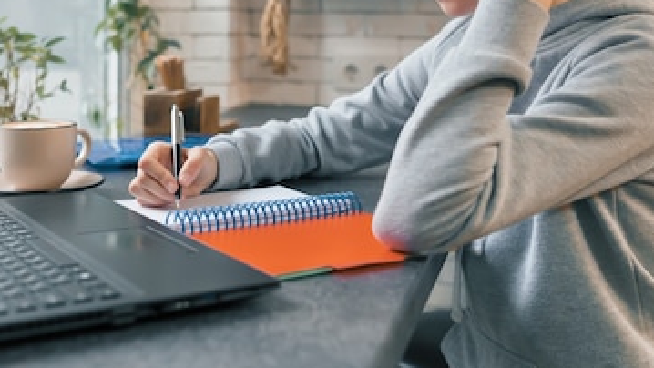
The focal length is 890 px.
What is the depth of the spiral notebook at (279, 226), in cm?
100.0
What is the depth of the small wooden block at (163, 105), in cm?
174.0
